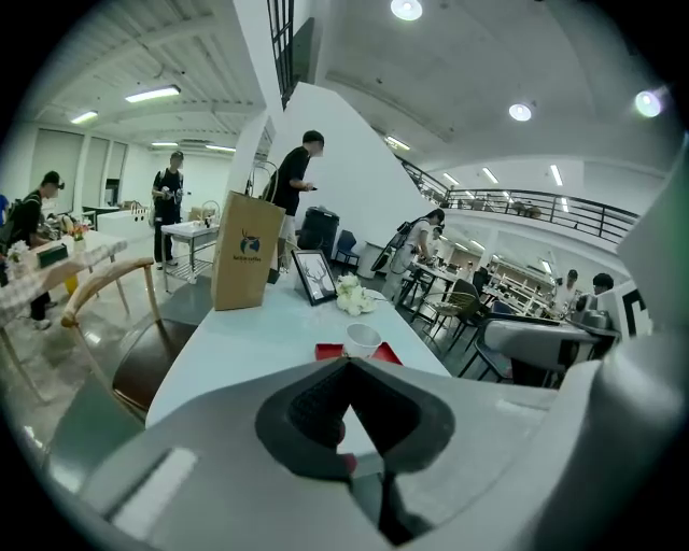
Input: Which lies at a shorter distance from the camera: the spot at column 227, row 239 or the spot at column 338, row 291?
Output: The spot at column 227, row 239, it seems.
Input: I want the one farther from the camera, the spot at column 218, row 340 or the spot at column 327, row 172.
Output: The spot at column 327, row 172, it's more distant.
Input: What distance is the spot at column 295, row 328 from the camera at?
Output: It's 388 millimeters away.
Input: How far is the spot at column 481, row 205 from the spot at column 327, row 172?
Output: They're about 4143 millimeters apart.
